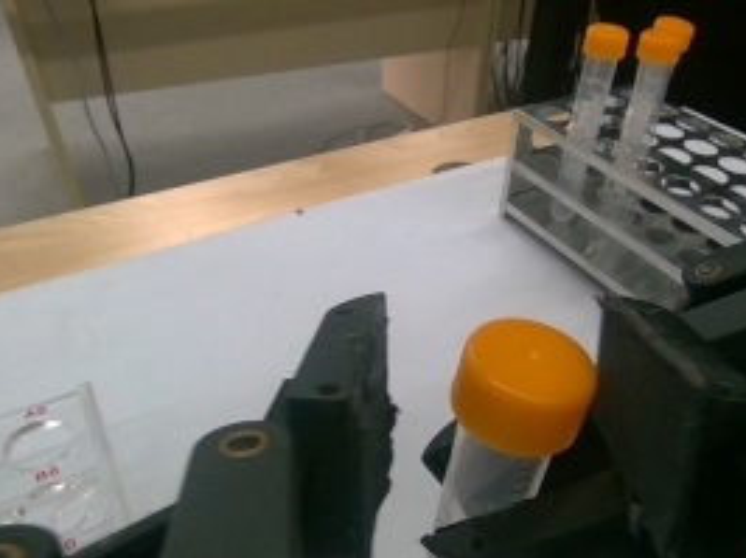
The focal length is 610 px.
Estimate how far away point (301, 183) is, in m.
0.461
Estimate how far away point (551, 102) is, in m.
0.369
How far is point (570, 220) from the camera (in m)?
0.364
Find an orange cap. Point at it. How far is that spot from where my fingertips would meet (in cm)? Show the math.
Where the fingertips would meet: pixel (485, 346), depth ≈ 11.2 cm
Orange cap: pixel (525, 385), depth ≈ 8.9 cm
Ahead = object depth - fingertip depth = 8.9 - 11.2 = -2.3 cm
Right of the fingertips ≈ 0.4 cm
Down from the fingertips ≈ 0.5 cm
Total distance = sqrt(ahead^2 + right^2 + down^2) = sqrt((-2.3)^2 + 0.4^2 + 0.5^2) = 2.4 cm
